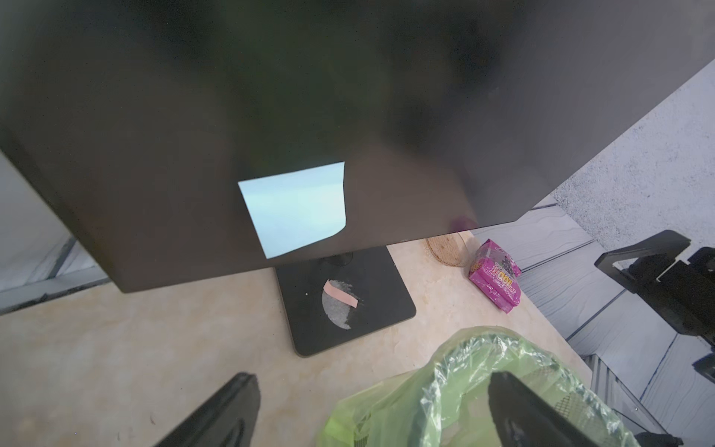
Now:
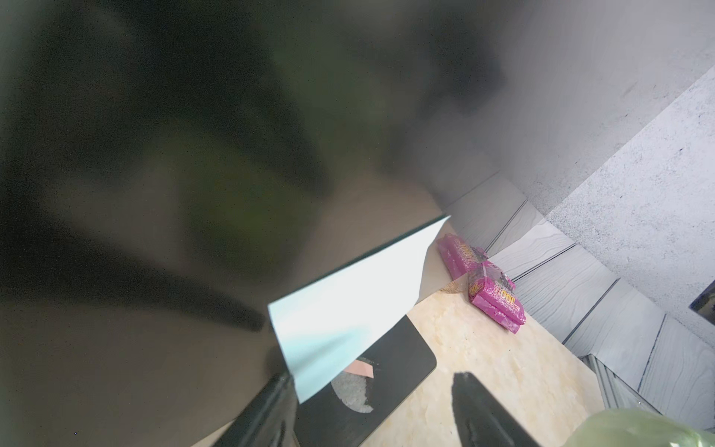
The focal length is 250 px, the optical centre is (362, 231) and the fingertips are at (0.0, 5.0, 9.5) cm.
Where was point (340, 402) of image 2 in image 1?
[326, 316]
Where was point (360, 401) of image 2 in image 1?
[342, 320]
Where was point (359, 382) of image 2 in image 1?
[344, 308]
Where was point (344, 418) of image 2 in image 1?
[326, 326]
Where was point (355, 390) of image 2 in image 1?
[339, 312]
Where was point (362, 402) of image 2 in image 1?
[343, 321]
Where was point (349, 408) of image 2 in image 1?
[332, 322]
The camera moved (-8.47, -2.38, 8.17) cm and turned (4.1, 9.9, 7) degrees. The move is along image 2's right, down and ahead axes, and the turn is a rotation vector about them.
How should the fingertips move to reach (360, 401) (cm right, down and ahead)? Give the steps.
In image 1: (342, 320)
Lens distortion: small, but non-square pixels can throw off triangulation
Depth: about 31.3 cm
Right of the camera: about -0.3 cm
Down from the camera: about 19.9 cm
From the fingertips = (right, down, depth) - fingertips = (-0.3, 19.9, 31.3) - (0.0, 5.0, 9.5) = (-0.3, 14.9, 21.8) cm
Between the fingers? no
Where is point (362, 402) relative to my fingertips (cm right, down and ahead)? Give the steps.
In image 1: (343, 321)
Lens distortion: small, but non-square pixels can throw off triangulation
Depth: about 31.4 cm
Right of the camera: about -0.1 cm
Down from the camera: about 20.1 cm
From the fingertips = (right, down, depth) - fingertips = (-0.1, 20.1, 31.4) - (0.0, 5.0, 9.5) = (-0.1, 15.1, 21.9) cm
Between the fingers? no
